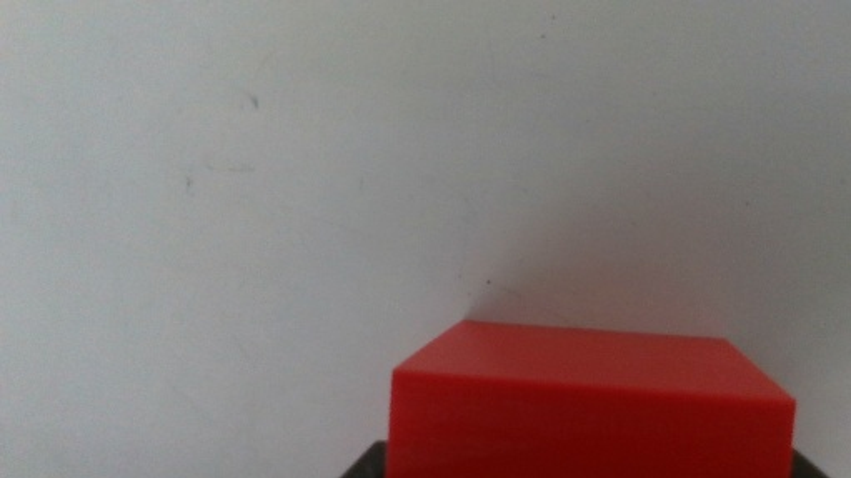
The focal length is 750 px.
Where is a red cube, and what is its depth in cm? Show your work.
Pixel: (590, 458)
Endpoints: (387, 459), (790, 467)
Apparent size = √((790 - 387)² + (467 - 459)²) = 403 px
Actual size ≈ 5.1 cm
Distance from the camera = focal length · actual size / apparent size = 750 · 5.1 / 403 = 9.5 cm
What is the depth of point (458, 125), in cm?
13.3
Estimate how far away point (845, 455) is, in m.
0.131
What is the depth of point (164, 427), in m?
0.141
